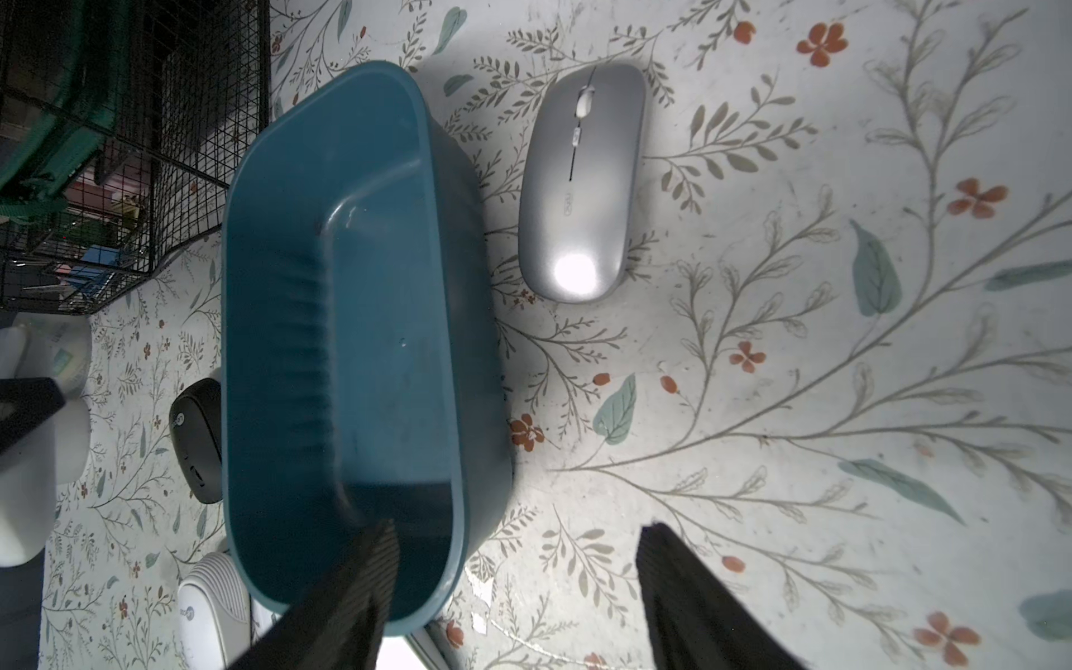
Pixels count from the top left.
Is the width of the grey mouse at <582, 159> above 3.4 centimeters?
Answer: Yes.
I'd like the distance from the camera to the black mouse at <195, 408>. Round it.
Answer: Around 31 centimeters.
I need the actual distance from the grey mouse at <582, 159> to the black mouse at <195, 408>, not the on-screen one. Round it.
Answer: Around 35 centimeters.
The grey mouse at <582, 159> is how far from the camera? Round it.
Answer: Around 18 centimeters.
